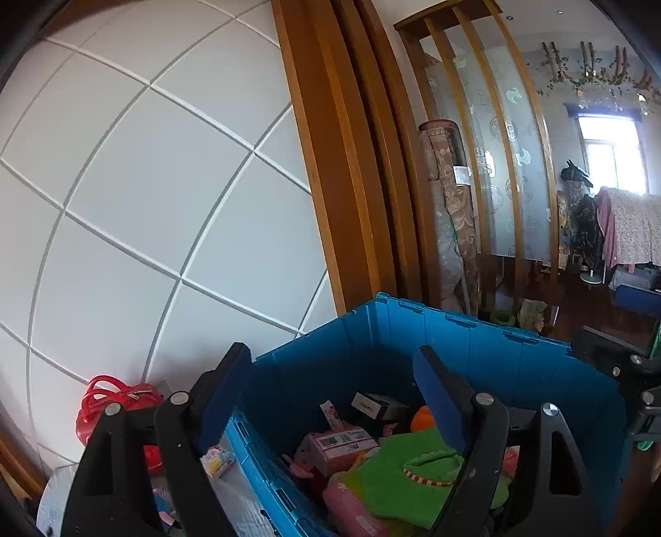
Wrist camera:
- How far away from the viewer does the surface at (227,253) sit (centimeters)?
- Approximately 65.9 centimeters.
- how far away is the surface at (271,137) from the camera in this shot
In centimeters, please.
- Approximately 67.2 centimeters.
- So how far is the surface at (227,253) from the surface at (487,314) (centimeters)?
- Approximately 129.9 centimeters.
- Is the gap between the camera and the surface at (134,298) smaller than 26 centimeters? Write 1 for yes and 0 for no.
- 0
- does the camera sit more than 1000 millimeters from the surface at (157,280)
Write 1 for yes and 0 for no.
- 0
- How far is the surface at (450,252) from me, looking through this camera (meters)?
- Approximately 1.004 meters.
